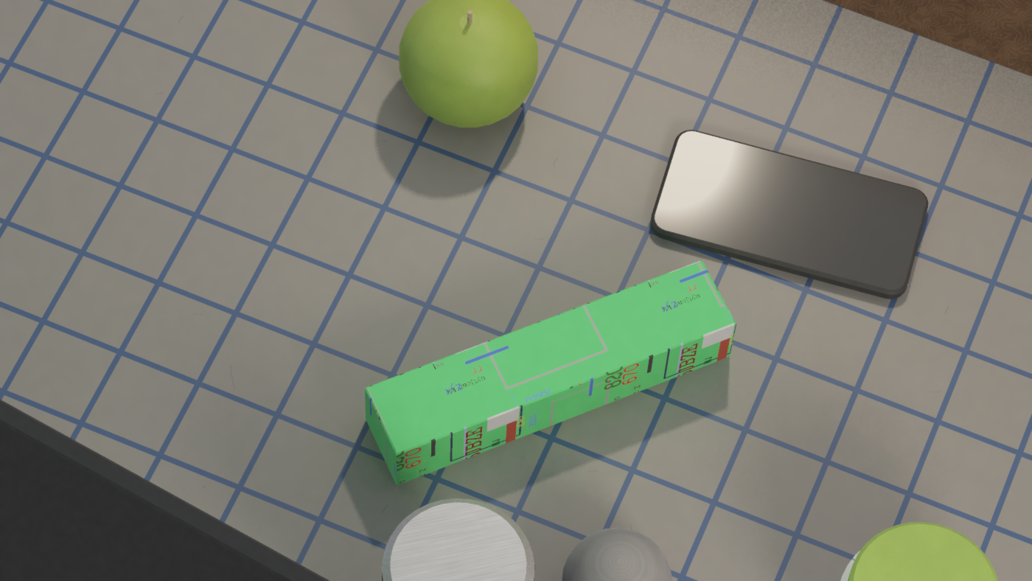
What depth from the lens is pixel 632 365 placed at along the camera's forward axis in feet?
5.242

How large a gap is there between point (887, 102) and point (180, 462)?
454 millimetres

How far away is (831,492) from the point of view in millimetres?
1607

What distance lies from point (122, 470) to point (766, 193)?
26.73 inches

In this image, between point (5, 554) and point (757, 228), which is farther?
point (757, 228)

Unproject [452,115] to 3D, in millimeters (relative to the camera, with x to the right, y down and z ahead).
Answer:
(-35, -97, 1669)

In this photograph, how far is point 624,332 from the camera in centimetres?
160.4

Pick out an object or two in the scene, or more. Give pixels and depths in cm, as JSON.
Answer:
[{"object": "phone", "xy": [789, 214], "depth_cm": 167.8}]

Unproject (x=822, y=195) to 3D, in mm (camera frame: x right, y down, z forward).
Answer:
(170, -53, 1684)

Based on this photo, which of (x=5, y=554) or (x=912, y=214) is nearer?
(x=5, y=554)

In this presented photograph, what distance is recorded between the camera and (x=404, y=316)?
1.649 meters

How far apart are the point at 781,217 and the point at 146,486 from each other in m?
0.673

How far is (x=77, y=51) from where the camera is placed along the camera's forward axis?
172.4 centimetres

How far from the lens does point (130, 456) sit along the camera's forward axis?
1604 mm

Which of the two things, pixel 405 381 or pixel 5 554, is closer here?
pixel 5 554

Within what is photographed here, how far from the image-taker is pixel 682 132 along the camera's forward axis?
1.702 metres

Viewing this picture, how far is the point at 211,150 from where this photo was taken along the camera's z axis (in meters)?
1.695

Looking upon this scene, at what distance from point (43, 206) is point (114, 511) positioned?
23.80 inches
